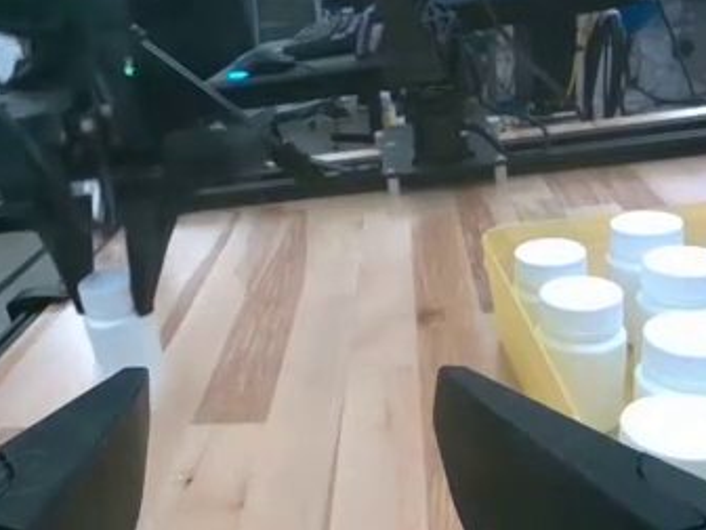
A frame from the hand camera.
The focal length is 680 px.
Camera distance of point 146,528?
319mm
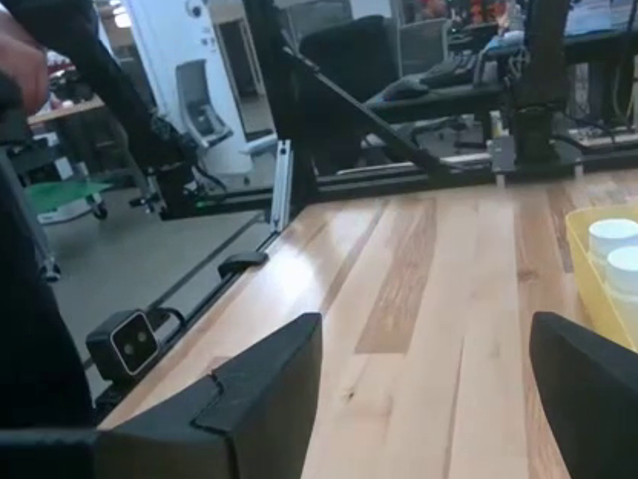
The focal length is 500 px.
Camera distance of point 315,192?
819mm
